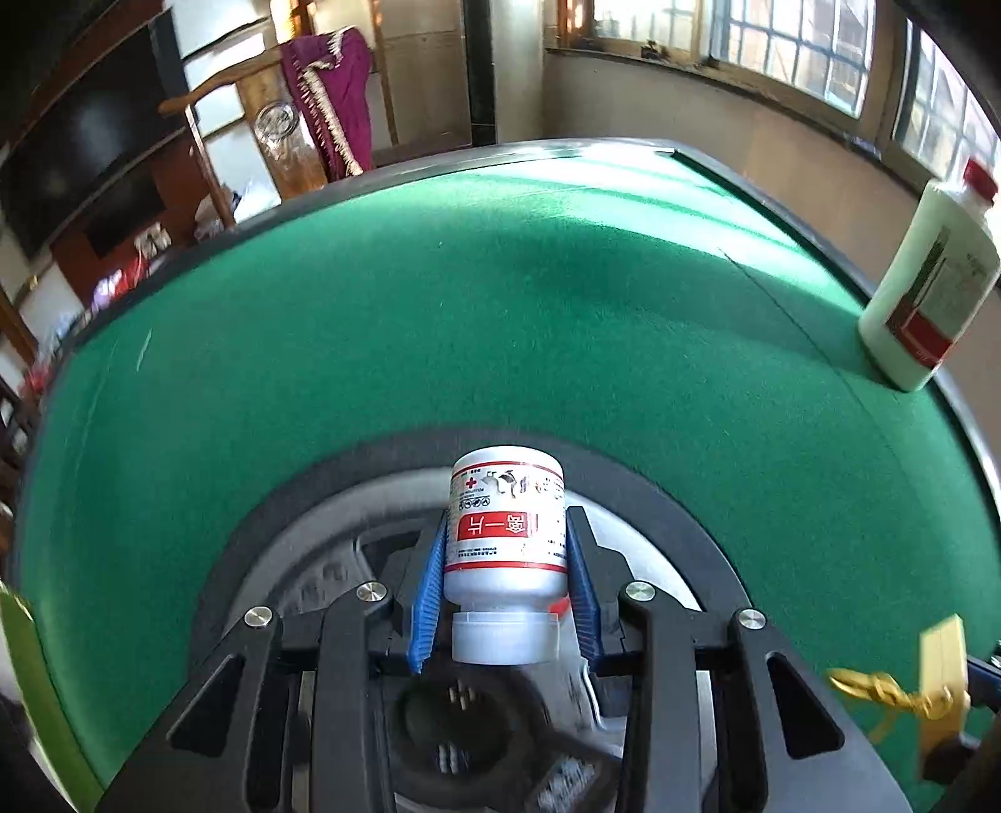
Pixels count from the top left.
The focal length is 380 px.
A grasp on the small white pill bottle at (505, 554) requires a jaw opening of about three centimetres.
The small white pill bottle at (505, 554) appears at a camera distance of nine centimetres.
